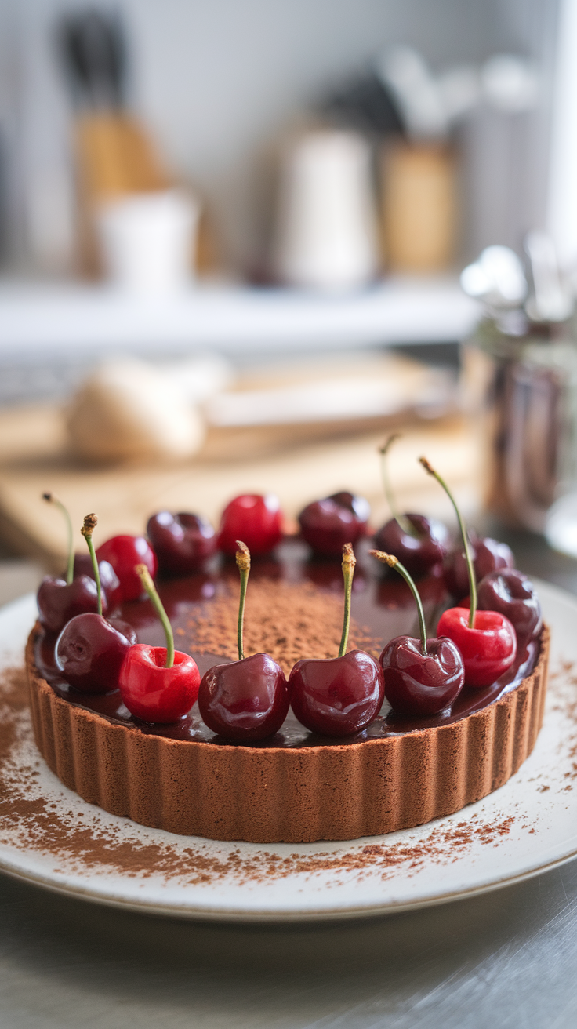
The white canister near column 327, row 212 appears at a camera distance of 1351 mm.
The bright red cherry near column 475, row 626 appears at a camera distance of 479 mm.
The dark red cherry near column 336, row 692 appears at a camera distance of 440 mm.
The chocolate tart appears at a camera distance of 444 mm.
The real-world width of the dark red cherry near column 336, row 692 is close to 28 mm.
